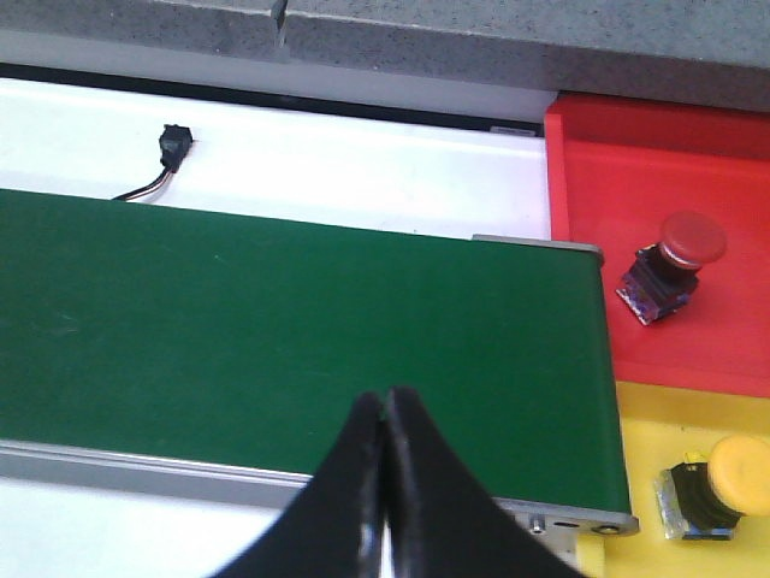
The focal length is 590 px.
Between the yellow button at pixel column 739, row 464 and the small black connector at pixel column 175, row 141, the object the gripper's fingertips would have to travel farther to reach is the small black connector.
The position of the red button at pixel column 693, row 240, relative to the yellow tray at pixel column 667, row 422 in the camera's left/right, up/down and forward/back directions, is 0.9 cm to the right, 10.7 cm up and 1.4 cm back.
The yellow button at pixel column 739, row 464 is the target; the vertical direction the red plastic tray at pixel column 629, row 161 needs to travel in the image is down.
